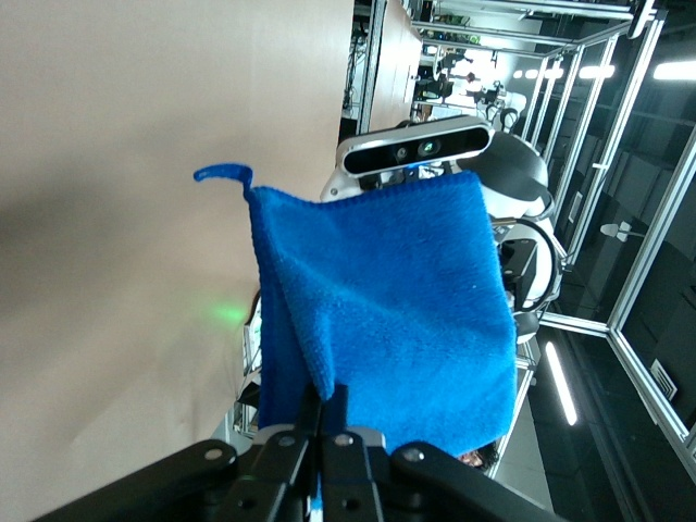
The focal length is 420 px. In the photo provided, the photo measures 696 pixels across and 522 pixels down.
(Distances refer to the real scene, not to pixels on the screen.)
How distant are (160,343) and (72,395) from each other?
0.17m

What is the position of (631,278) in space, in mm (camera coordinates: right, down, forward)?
(965, 46, 1441)

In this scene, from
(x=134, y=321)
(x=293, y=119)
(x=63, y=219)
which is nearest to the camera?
(x=63, y=219)

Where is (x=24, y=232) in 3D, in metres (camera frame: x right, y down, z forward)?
(-0.318, -0.032, 0.406)

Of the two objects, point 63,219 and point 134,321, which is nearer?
point 63,219

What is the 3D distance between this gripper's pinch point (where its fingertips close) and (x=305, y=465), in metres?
0.05

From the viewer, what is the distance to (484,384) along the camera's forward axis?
0.605ft

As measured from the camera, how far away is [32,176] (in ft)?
1.32

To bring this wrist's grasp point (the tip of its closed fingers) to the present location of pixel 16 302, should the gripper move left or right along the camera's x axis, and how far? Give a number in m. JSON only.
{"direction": "left", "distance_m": 0.320}

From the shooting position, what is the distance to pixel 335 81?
139.7 centimetres

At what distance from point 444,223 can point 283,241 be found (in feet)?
0.24

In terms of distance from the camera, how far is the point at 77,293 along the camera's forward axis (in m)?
0.49

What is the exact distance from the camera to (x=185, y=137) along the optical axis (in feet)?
2.08

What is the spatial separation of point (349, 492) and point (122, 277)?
1.836ft

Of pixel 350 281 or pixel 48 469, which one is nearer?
pixel 350 281

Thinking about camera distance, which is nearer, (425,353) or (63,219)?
(425,353)

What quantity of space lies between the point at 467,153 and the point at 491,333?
0.21m

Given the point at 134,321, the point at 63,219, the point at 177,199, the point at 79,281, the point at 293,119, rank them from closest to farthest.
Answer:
the point at 63,219
the point at 79,281
the point at 134,321
the point at 177,199
the point at 293,119

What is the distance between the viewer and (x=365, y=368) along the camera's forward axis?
168mm

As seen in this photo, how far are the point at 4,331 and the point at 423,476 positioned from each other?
18.47 inches

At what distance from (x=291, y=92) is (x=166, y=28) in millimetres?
506

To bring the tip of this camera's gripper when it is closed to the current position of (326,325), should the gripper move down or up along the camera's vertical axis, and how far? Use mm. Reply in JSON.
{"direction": "up", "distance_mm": 39}

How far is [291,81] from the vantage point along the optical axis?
101.4 cm

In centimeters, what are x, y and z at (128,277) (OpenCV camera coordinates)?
(-30.3, 1.7, 57.0)

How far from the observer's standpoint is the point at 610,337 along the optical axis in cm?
150.1

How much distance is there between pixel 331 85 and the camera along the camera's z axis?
4.419ft

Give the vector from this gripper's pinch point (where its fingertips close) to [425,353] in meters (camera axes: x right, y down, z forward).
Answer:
(0.041, -0.025, 0.013)
